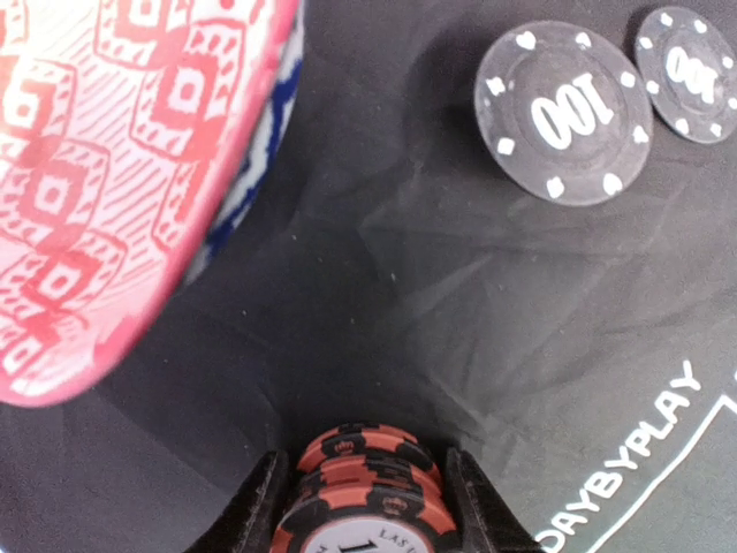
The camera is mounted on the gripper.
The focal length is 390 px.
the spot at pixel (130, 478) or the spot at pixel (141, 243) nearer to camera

spot at pixel (141, 243)

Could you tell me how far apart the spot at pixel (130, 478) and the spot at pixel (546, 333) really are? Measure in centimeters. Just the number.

14

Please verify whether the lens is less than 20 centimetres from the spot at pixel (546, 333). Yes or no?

yes

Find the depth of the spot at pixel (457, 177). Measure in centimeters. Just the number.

8

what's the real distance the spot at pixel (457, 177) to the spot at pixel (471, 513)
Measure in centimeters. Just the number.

7

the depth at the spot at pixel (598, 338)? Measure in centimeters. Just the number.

8

